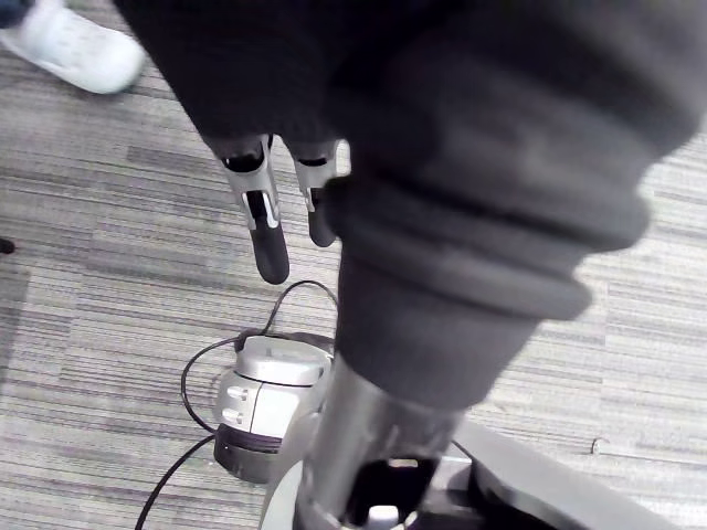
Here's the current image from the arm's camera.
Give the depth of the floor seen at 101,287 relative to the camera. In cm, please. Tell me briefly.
Roughly 56.2 cm from the viewpoint.

